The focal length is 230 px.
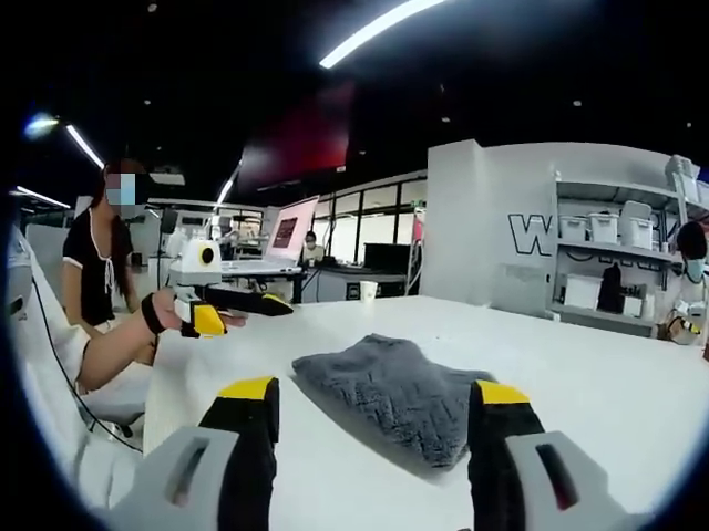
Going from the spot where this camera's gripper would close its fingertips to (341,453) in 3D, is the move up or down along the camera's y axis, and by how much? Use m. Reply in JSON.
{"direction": "down", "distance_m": 0.115}

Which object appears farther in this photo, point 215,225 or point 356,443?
point 215,225

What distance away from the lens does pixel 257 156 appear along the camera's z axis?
795 millimetres

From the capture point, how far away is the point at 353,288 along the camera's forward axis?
246.9 cm

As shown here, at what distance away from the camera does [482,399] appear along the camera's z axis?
7.8 cm

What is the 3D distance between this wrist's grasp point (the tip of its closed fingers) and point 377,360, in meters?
0.173

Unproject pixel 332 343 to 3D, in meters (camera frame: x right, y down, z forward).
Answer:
(-0.073, 0.139, 0.472)

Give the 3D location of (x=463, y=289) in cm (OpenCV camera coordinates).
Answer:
(109.6, 14.0, 252.2)

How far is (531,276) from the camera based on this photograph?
6.956 ft

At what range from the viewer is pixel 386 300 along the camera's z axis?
1.047 meters

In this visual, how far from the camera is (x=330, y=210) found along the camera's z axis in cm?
553.0

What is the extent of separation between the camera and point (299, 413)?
23.4 cm

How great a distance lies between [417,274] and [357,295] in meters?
0.875

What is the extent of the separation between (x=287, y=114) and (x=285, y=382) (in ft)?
3.021

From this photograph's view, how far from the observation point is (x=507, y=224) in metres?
2.336

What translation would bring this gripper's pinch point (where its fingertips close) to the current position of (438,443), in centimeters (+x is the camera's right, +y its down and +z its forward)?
(4.8, 8.4, 2.6)

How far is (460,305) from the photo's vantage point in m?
1.064

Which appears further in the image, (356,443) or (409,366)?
(409,366)

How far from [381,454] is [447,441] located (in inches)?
2.71

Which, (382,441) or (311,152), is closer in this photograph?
(382,441)

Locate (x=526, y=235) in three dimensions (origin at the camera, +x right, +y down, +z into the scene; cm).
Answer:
(179.7, -47.6, 217.6)

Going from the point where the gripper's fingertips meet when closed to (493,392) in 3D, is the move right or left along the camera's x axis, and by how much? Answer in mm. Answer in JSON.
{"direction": "right", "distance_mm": 44}

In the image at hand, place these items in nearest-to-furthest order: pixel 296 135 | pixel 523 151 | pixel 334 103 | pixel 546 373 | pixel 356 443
pixel 356 443, pixel 546 373, pixel 334 103, pixel 296 135, pixel 523 151

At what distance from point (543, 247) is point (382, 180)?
3254 mm

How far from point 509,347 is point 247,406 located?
0.579 m

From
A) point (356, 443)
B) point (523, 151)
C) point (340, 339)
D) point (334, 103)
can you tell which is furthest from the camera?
point (523, 151)

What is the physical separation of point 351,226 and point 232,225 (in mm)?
3490
